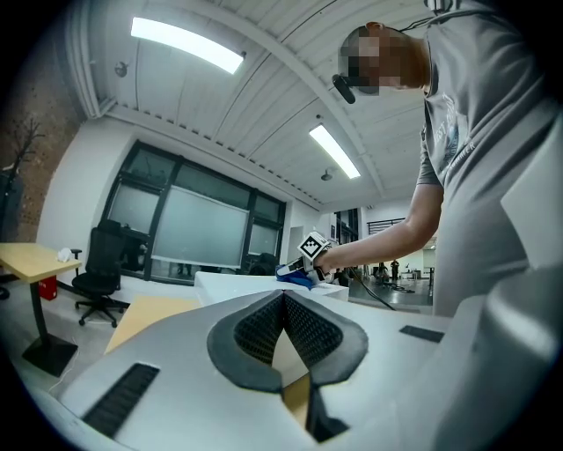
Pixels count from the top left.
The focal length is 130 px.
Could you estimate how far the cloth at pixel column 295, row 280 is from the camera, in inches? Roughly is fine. 18
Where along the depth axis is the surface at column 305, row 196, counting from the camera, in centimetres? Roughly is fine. 400
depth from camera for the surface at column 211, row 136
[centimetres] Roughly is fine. 203
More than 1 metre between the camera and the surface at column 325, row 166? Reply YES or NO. YES
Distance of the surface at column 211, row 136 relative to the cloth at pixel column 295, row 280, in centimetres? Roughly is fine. 285
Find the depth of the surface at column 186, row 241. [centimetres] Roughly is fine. 219
